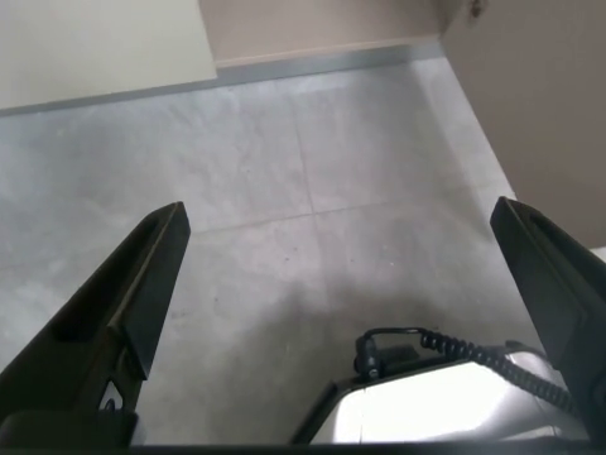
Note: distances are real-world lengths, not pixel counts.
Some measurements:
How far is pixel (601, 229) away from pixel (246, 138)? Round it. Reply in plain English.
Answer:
0.56m or so.
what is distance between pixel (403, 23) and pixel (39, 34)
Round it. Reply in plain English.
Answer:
roughly 0.52m
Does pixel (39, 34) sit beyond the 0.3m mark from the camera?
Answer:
yes
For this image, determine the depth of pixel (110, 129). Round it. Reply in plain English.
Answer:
About 0.74m.
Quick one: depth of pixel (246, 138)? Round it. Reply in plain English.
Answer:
It's roughly 0.76m from the lens.
